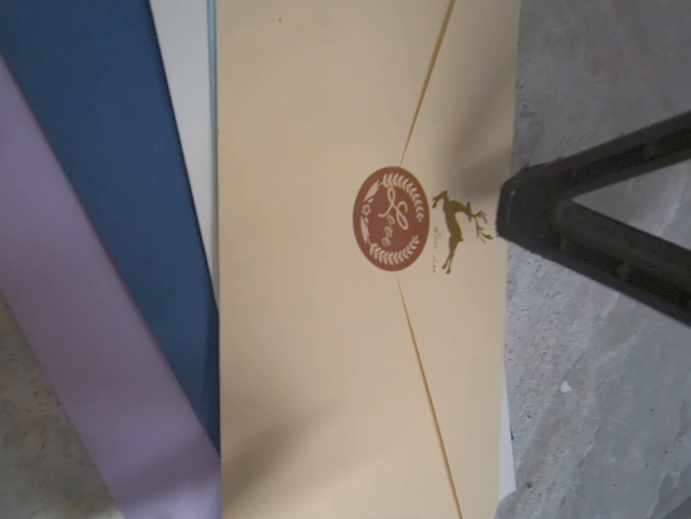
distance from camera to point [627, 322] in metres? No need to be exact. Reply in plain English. Looking through the camera, point [627, 322] is about 0.21 metres away.
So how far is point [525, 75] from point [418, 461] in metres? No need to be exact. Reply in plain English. The direct distance between point [525, 75] and point [418, 461] works out to 0.14 metres.
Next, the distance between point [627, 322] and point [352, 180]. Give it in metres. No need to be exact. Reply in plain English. Between point [627, 322] and point [352, 180], the distance is 0.16 metres.
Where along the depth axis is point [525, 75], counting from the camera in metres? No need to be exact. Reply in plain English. Point [525, 75] is at a depth of 0.17 metres.
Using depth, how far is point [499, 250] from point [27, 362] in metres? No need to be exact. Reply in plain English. The real-world distance between point [499, 250] and point [27, 362] is approximately 0.16 metres.
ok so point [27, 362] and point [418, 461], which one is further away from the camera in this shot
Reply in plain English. Of point [27, 362] and point [418, 461], the more remote from the camera is point [418, 461].
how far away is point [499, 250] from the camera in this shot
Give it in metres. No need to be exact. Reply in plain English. Seen from the camera, point [499, 250] lies at a depth of 0.17 metres.
